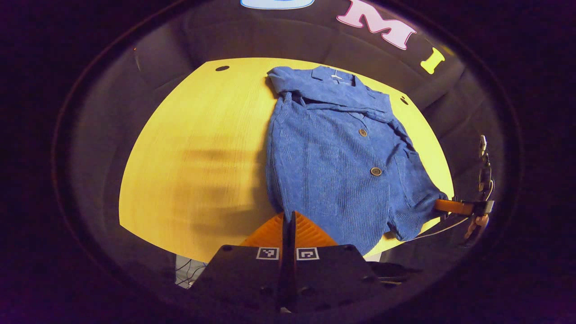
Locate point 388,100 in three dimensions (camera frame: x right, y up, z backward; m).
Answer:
(0.348, 0.259, -0.363)

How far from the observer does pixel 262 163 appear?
0.823 feet

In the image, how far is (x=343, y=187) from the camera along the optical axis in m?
0.232

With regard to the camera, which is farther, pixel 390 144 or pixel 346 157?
pixel 390 144

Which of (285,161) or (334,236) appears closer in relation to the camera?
(334,236)

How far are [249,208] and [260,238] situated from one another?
127mm

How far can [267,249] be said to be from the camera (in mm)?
78

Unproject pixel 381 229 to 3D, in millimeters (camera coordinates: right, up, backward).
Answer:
(157, -122, -183)

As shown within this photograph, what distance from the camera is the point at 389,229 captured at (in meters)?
0.200

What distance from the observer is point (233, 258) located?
0.065m

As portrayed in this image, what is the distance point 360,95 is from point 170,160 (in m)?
0.541

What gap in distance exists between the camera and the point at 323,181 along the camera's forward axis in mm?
239

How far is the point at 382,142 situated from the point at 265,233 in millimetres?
342

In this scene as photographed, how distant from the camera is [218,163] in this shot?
24.2cm

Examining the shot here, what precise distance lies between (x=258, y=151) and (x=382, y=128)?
13.11 inches

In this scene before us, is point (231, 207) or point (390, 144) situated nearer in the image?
point (231, 207)

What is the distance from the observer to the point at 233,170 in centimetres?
24.0
